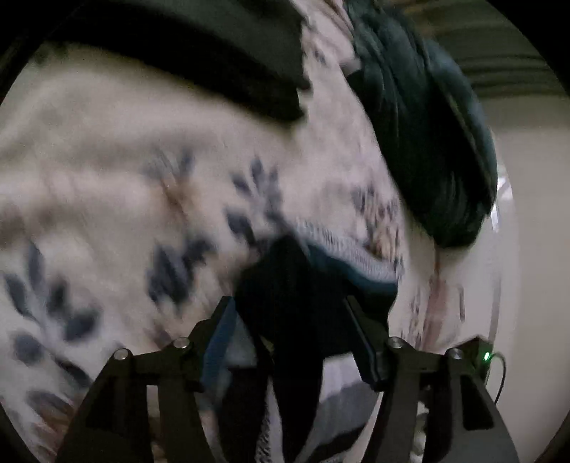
the blanket located at (107, 160) camera depth (centimetres): 9.2
closer one (the dark teal cloth located at (428, 150), the flat black cloth located at (221, 64)): flat black cloth
point (111, 196) distance from viewpoint (centimetres): 9.6
point (182, 156) distance to camera (centimetres): 12.8
3D dist the flat black cloth located at (221, 64) to the dark teal cloth located at (428, 150) (centimetres): 37.4
distance from camera to point (216, 170) (centimetres): 14.6
point (273, 168) distance to camera (centimetres): 18.2
